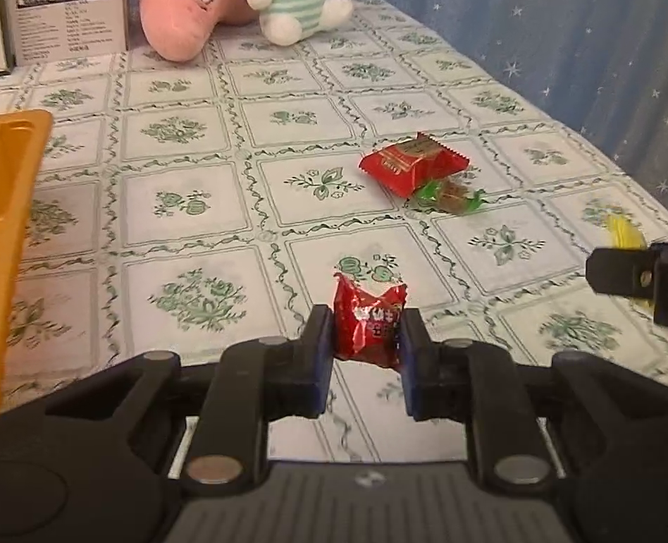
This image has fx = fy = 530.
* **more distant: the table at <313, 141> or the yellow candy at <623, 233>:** The table.
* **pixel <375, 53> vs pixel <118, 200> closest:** Pixel <118, 200>.
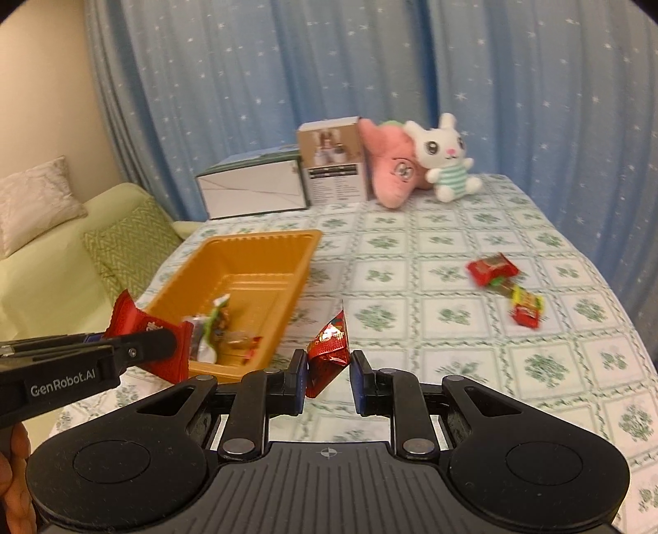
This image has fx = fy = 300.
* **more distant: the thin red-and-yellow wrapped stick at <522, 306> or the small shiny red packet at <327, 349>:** The thin red-and-yellow wrapped stick.
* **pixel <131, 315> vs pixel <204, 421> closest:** Pixel <204, 421>.
